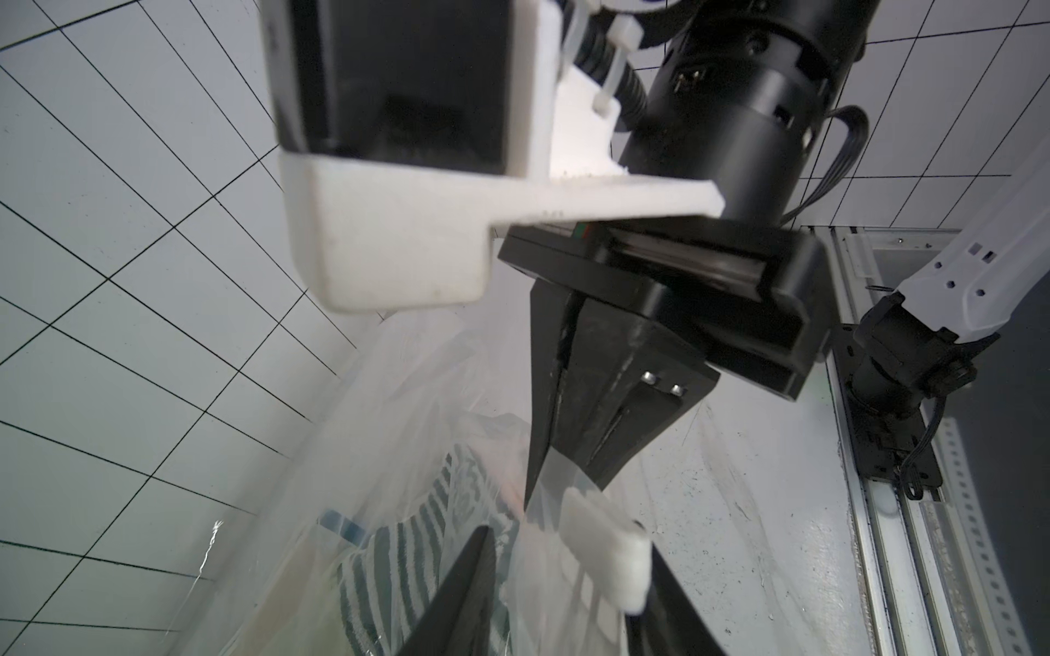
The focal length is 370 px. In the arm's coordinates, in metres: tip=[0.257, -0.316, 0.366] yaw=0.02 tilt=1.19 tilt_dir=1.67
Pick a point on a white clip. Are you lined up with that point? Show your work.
White clip: pixel (605, 554)
Spot straight below the gripper: (613, 632)
Gap right in the picture ≈ 0.017 m, ignoring height (the point only appears left of the landing spot because of the viewpoint)
Gap up in the picture ≈ -0.008 m, ignoring height (the point only appears above the landing spot because of the viewpoint)
Picture right, in the arm's axes = (cos(yaw), sin(yaw)) = (cos(0.02), sin(0.02)) = (1.000, 0.020)
Picture up, in the arm's axes = (-sin(yaw), cos(yaw)) = (-0.020, 1.000)
Move = gap right · picture right + gap up · picture up = 0.017 · (1.000, 0.020) + (-0.008) · (-0.020, 1.000) = (0.017, -0.008) m
New position = tip + move = (0.257, -0.316) + (0.017, -0.008) = (0.274, -0.324) m
Distance to move = √(0.017² + (-0.008)²) = 0.019 m
Lined up (within 0.02 m)? 0.019 < 0.02, so yes
